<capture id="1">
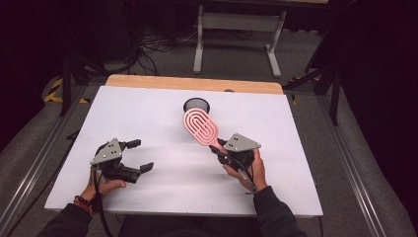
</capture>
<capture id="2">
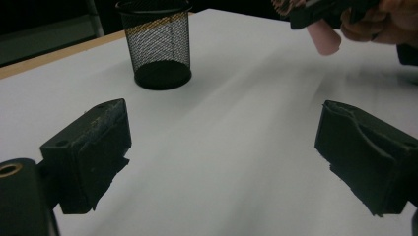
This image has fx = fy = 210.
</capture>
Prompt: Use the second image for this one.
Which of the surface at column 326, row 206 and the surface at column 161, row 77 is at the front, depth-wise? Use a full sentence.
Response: Comparing the surface at column 326, row 206 with the surface at column 161, row 77, the nearer to the camera is the surface at column 326, row 206.

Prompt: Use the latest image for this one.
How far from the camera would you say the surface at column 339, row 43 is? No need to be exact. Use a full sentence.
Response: Seen from the camera, the surface at column 339, row 43 lies at a depth of 26cm.

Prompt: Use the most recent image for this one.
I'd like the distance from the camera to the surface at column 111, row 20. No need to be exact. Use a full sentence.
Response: Along the camera's viewing axis, the surface at column 111, row 20 is 209cm out.

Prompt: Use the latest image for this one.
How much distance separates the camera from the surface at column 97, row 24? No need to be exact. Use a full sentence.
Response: In camera coordinates, the surface at column 97, row 24 has a depth of 158cm.

